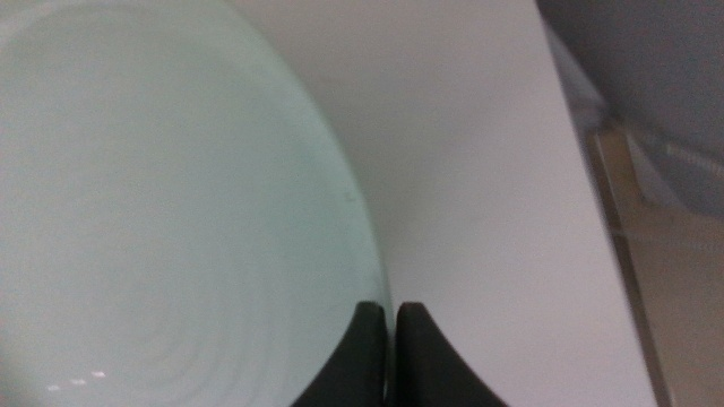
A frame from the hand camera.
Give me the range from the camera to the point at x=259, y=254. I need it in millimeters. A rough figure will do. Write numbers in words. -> one hundred sixty millimetres
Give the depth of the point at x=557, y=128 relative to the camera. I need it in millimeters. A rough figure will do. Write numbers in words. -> one hundred fifty-nine millimetres
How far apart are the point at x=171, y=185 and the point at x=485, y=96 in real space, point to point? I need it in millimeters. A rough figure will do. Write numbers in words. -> one hundred two millimetres
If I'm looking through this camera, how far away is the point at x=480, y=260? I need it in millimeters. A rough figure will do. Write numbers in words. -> one hundred sixty-eight millimetres
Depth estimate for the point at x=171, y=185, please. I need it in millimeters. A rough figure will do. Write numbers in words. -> one hundred sixty millimetres
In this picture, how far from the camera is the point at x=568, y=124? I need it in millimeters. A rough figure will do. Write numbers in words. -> one hundred fifty-nine millimetres
